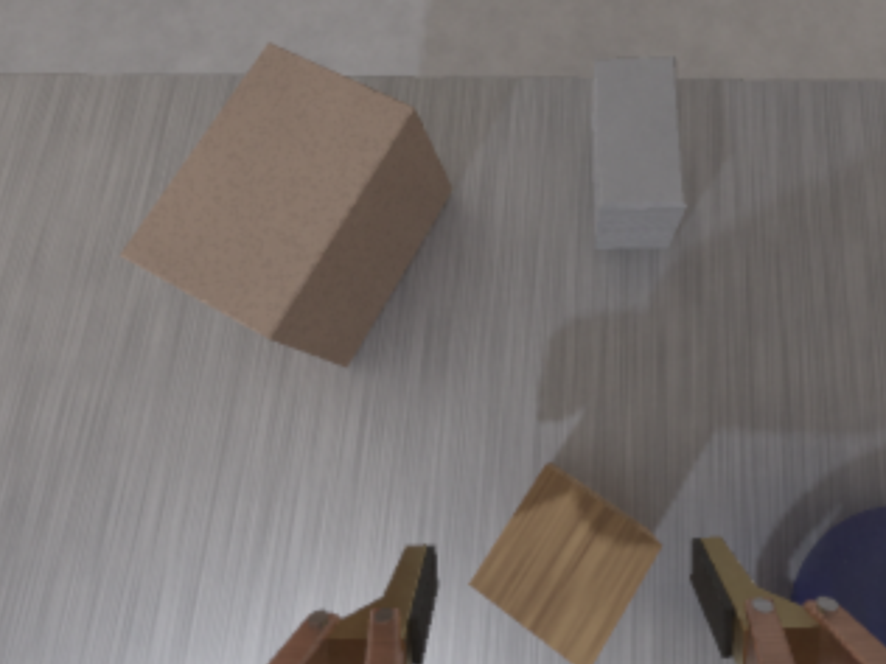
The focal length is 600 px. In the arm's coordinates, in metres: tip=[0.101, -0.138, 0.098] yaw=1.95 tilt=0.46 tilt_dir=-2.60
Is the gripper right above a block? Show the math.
Block: pixel (567, 567)
Spot straight below the gripper: (565, 554)
Offset right in the image ~ 0.001 m
Offset up in the image ~ -0.004 m
Image right, in the arm's axes = (cos(yaw), sin(yaw)) = (cos(1.95), sin(1.95)) = (-0.370, 0.929)
Image up, in the arm's axes = (-sin(yaw), cos(yaw)) = (-0.929, -0.370)
Move = offset right * image right + offset up * image up = 0.001 * (-0.370, 0.929) + (-0.004) * (-0.929, -0.370) = (0.003, 0.002) m
New position = tip + move = (0.101, -0.138) + (0.003, 0.002) = (0.104, -0.136) m
Length of the move = sqrt(0.003**2 + 0.002**2) = 0.004 m
Lined up (within 0.02 m)? 0.004 < 0.02, so yes
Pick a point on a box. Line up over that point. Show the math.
Box: pixel (298, 205)
Spot straight below the gripper: (565, 554)
Offset right in the image ~ -0.083 m
Offset up in the image ~ 0.111 m
Image right, in the arm's axes = (cos(yaw), sin(yaw)) = (cos(1.95), sin(1.95)) = (-0.370, 0.929)
Image up, in the arm's axes = (-sin(yaw), cos(yaw)) = (-0.929, -0.370)
Move = offset right * image right + offset up * image up = -0.083 * (-0.370, 0.929) + 0.111 * (-0.929, -0.370) = (-0.072, -0.118) m
New position = tip + move = (0.101, -0.138) + (-0.072, -0.118) = (0.029, -0.256) m
Length of the move = sqrt((-0.072)**2 + (-0.118)**2) = 0.138 m
Lined up already (within 0.02 m)? 0.138 >= 0.02, so no
